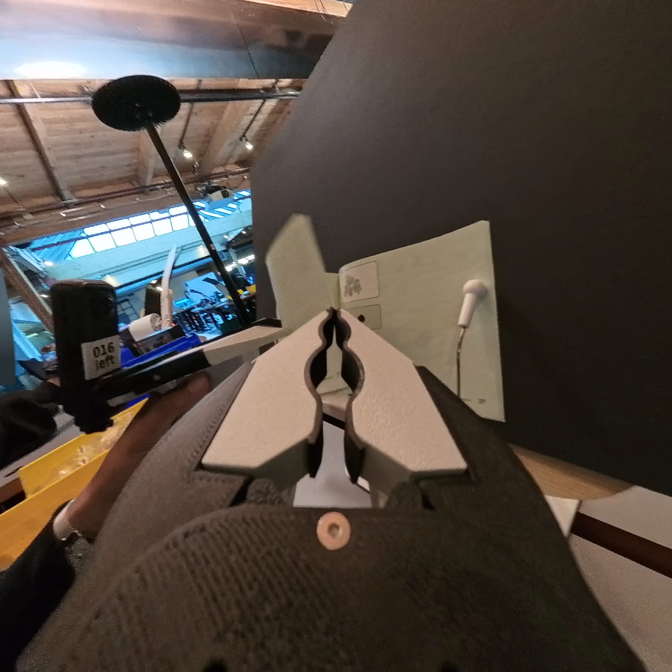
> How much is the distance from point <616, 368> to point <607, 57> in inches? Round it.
4 inches
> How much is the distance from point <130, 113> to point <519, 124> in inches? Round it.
79 inches
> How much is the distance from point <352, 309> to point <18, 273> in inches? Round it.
244 inches
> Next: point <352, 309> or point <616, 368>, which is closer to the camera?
Point <616, 368>
